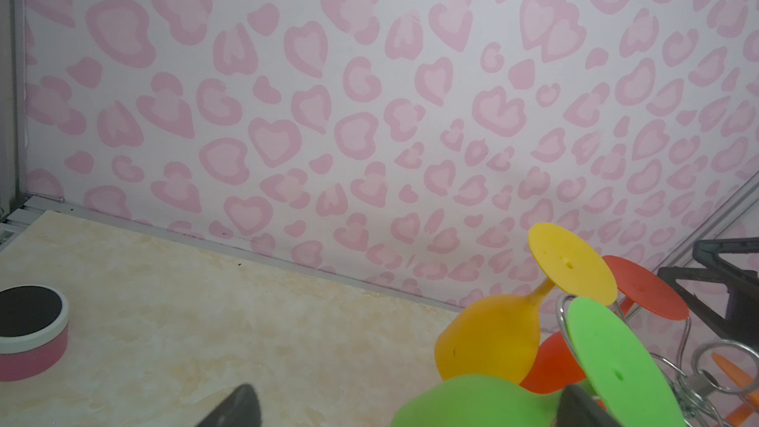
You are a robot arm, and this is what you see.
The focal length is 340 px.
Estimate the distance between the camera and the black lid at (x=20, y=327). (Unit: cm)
~29.9 centimetres

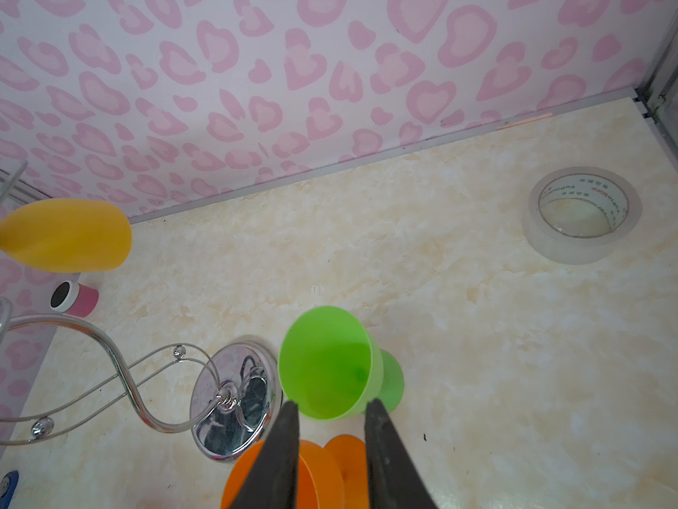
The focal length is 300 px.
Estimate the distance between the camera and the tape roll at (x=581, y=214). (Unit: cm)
~36.5 centimetres

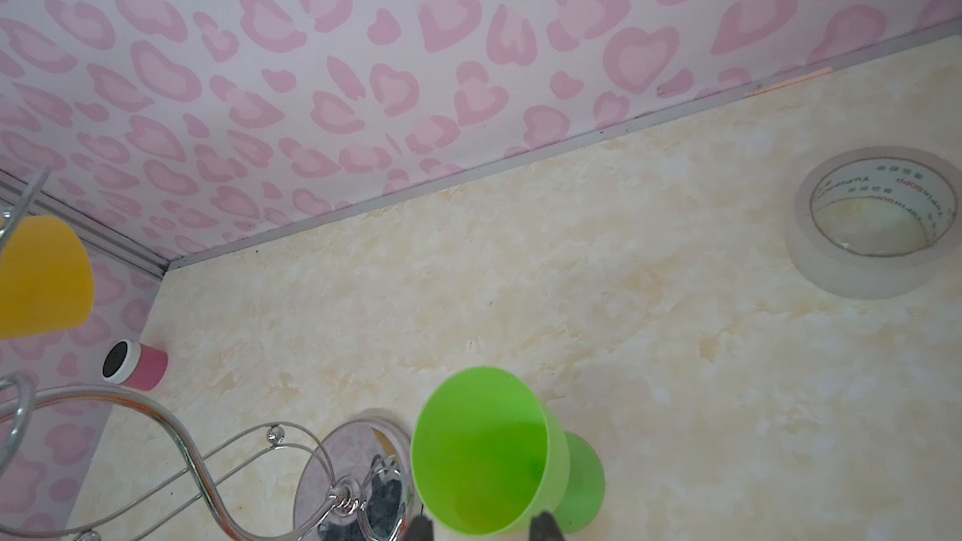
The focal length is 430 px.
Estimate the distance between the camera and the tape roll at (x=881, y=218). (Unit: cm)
~34.4 centimetres

